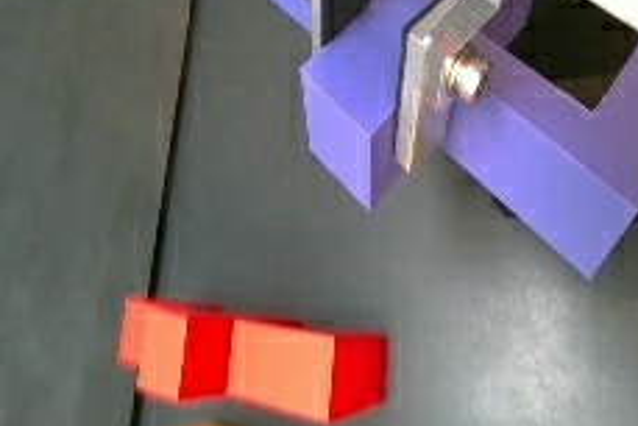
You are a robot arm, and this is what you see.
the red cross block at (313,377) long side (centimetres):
8.6
